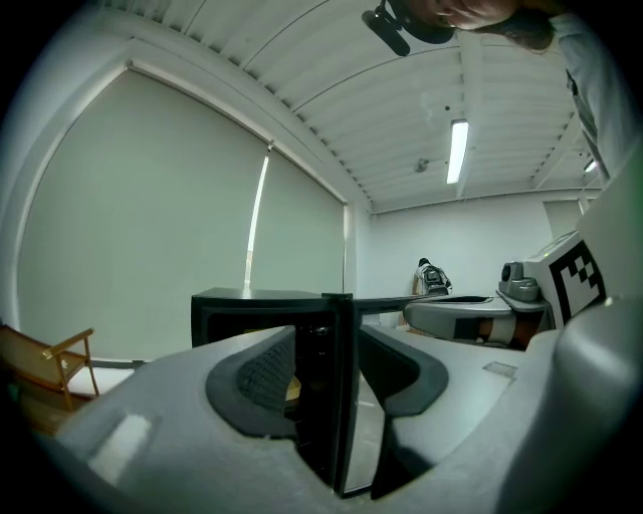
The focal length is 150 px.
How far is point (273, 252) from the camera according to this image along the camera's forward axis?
143.5 cm

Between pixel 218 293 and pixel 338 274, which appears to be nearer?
pixel 218 293

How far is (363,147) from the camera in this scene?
1837mm

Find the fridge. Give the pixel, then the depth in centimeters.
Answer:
(252, 302), 29.8 centimeters

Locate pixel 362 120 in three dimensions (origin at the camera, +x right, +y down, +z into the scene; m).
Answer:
(0.459, -1.593, 1.422)

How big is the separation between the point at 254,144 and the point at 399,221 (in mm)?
3048

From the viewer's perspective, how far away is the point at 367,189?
2.85 m

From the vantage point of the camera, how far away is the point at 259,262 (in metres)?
1.30

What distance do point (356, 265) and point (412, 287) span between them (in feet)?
4.38

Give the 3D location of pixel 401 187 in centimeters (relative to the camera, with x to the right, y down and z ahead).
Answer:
(153.3, -133.8, 265.3)

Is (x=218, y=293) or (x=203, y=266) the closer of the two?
(x=218, y=293)

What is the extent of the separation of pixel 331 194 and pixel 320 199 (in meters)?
0.36

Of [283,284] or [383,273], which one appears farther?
[383,273]

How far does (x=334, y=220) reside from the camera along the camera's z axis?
245.7cm

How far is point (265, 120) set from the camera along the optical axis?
3.960 ft

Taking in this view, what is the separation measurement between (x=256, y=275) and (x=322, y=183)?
1.71 m

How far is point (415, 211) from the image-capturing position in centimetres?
295.6

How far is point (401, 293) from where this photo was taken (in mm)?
2861
